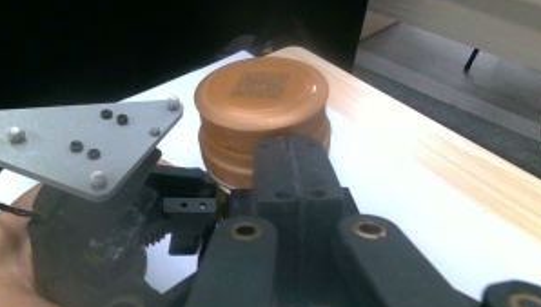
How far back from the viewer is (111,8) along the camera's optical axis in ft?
3.28

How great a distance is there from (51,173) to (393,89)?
5.544 feet

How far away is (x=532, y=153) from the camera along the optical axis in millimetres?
1401

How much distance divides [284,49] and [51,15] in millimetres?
630

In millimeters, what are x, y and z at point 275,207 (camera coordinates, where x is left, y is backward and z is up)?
(-1, -79, -11)

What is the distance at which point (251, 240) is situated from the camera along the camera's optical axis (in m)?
0.07

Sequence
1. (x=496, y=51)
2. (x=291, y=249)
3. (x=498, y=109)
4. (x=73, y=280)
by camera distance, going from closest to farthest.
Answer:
1. (x=291, y=249)
2. (x=73, y=280)
3. (x=496, y=51)
4. (x=498, y=109)

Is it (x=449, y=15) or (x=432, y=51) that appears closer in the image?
(x=449, y=15)

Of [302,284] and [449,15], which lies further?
[449,15]

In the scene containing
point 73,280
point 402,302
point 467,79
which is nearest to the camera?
point 402,302

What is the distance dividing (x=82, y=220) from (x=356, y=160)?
0.32 metres

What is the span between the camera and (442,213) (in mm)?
379

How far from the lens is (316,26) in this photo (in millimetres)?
1388

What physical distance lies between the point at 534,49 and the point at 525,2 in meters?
0.15

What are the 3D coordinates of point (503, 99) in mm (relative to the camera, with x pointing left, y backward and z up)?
(-908, -1574, 214)

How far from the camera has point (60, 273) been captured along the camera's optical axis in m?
0.17

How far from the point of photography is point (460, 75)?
1.70 m

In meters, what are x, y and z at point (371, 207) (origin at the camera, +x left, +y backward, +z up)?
(-0.096, -0.385, -0.052)

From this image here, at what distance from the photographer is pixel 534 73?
1.69 metres

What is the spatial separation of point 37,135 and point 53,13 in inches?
37.80

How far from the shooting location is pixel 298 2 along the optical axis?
1.30 m

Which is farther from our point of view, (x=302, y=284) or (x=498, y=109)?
(x=498, y=109)

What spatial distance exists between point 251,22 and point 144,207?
1205 mm
